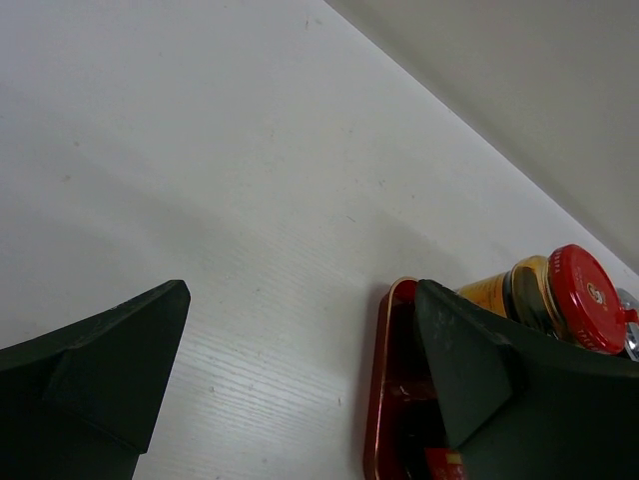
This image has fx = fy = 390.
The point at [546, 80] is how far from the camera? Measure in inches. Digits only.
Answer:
20
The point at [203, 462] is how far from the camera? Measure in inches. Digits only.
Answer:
8
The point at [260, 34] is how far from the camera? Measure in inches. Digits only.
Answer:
14
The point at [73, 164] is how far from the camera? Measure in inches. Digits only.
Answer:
9
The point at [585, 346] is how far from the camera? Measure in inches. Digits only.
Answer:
8
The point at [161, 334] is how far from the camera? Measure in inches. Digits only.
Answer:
5
